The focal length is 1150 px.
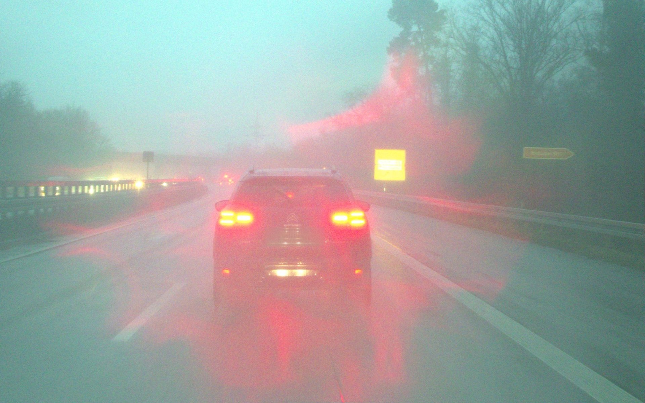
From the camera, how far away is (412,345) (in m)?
11.8

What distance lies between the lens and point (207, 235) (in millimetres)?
11838

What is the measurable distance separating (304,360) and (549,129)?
78.9 ft

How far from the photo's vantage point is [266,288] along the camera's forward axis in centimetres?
1185

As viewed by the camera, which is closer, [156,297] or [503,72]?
[156,297]

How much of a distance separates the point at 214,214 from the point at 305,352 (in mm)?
1682

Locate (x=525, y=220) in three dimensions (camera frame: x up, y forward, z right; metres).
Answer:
(-0.68, 34.65, 6.18)

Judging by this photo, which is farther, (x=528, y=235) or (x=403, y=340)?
(x=528, y=235)

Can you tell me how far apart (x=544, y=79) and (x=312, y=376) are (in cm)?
2424

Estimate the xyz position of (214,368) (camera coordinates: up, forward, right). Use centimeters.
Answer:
(-172, 1168, -108)

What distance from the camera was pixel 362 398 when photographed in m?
11.8

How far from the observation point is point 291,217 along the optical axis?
465 inches

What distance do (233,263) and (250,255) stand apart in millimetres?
186

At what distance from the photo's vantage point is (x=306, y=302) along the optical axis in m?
11.9

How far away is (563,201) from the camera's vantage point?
34.4m

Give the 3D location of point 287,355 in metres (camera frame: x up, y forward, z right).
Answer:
(-1.61, 11.77, -0.34)

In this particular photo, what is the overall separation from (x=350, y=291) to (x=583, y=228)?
929 inches

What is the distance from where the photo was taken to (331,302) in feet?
38.9

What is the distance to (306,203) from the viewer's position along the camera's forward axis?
38.8ft

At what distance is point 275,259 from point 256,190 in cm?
78

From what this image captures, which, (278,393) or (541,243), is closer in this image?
(278,393)
